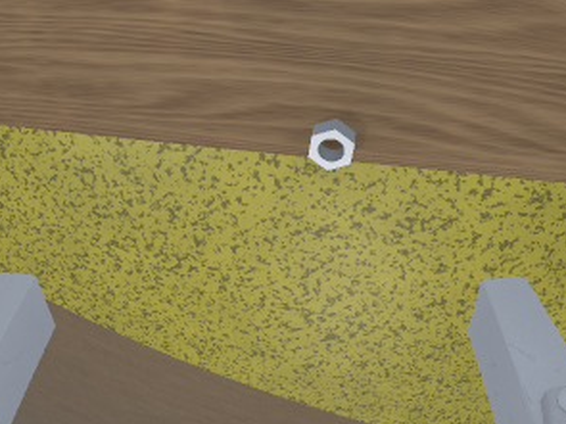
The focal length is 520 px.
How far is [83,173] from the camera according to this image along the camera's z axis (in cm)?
27.9

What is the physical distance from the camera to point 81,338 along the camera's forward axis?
1752mm

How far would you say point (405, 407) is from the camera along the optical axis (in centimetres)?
37.8

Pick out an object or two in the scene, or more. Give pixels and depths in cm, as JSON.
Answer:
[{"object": "nut", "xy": [327, 154], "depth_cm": 23.9}]

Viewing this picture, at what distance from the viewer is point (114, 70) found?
234 mm

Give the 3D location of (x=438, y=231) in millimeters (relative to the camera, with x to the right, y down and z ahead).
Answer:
(80, 11, 264)

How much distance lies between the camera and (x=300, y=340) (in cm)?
34.0

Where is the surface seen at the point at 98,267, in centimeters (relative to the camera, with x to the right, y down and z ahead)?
(-12.0, 3.8, 32.8)

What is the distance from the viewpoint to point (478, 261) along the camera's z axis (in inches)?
10.77

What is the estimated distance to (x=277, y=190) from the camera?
26.4 centimetres

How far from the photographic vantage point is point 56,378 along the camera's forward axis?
2016 millimetres
